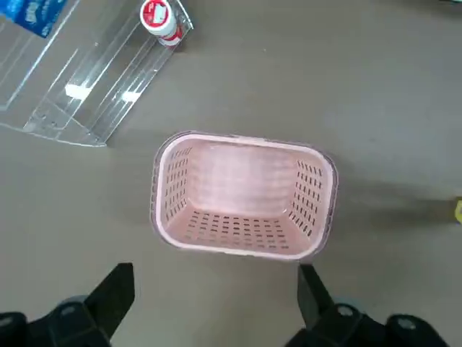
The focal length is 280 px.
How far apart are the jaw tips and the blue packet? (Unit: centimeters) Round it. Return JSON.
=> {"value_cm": 41}
